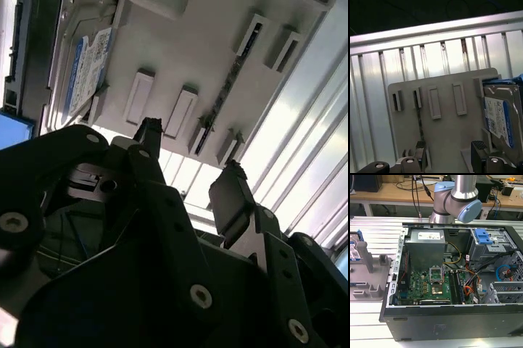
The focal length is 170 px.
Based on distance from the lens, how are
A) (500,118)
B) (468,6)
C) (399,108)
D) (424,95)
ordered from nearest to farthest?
(500,118)
(399,108)
(424,95)
(468,6)

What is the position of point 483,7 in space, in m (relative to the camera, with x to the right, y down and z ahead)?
(0.318, -0.532, 1.125)

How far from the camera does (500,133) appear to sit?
0.237 meters

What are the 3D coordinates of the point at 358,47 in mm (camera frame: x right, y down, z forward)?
(-148, -73, 320)

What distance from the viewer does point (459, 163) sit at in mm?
317

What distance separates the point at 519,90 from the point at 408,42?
0.222 m

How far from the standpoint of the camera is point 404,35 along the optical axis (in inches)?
12.59

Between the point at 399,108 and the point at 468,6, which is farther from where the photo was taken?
the point at 468,6

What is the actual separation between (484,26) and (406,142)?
0.266 m

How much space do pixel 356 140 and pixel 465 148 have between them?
20.5 cm

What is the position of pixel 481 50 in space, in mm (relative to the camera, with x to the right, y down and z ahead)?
(86, -70, 322)

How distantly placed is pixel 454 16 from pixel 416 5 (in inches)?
10.21

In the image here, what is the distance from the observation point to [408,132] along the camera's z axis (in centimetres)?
31.7

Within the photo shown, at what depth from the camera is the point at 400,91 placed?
1.020ft

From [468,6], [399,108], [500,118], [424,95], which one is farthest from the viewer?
[468,6]

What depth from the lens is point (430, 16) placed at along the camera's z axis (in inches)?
44.39

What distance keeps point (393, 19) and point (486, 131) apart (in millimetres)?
1060

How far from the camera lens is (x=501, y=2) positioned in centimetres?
112.5

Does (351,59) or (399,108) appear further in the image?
(351,59)

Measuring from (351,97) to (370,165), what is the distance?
252 mm

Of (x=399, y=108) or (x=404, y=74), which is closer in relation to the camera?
(x=399, y=108)

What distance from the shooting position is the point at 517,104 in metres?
0.176

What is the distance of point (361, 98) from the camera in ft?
1.056
